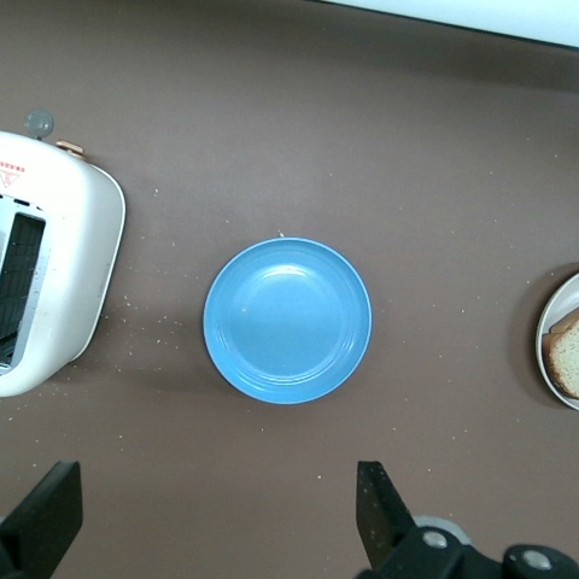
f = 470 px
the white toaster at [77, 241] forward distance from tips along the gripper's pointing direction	23.2cm
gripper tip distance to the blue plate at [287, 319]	40.4cm
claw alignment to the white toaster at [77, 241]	left 13.4cm; up 8.6cm
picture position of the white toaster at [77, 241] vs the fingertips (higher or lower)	higher
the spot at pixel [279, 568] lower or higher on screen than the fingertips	lower
